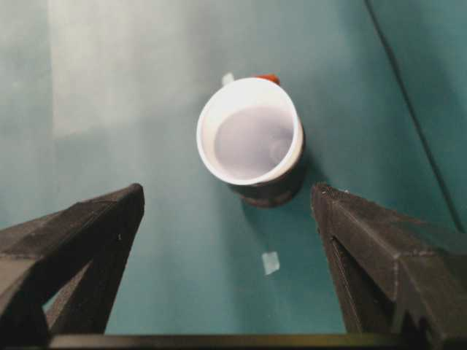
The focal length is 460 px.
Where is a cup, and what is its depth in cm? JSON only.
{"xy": [250, 136], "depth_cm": 37.9}
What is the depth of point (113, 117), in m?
0.46
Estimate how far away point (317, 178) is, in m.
0.40
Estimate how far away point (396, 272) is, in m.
0.07
